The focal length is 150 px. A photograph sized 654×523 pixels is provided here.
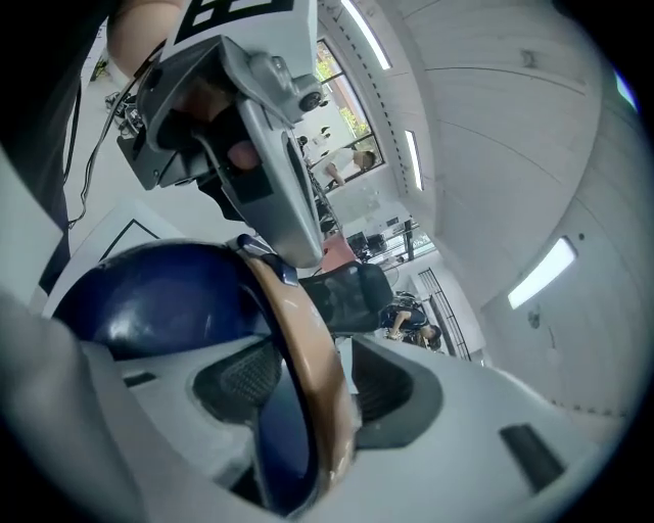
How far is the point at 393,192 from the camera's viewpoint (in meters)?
3.998

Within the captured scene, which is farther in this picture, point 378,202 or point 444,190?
point 378,202

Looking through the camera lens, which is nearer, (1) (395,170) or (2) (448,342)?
(2) (448,342)

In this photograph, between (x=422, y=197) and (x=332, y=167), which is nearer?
(x=332, y=167)

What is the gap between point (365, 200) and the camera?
4.011 meters

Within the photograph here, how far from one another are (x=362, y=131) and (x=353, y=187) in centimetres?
144.2

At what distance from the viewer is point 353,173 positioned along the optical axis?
380.6 centimetres

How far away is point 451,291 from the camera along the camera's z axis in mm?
5672

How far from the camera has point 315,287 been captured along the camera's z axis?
1.130 meters

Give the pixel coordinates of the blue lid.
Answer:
(153,297)

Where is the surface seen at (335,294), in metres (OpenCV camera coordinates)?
(0.107, 0.238, 1.029)

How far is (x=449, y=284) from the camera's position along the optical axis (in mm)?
5818

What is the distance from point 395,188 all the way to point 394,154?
3.171ft

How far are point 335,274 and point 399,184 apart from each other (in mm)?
4084

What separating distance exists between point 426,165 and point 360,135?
1923 millimetres

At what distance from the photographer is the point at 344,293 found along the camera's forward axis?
1008 mm

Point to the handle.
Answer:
(306, 347)

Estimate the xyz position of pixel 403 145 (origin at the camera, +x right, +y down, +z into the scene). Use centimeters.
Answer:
(182.0, -249.8, 268.0)

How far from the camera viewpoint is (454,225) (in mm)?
2307
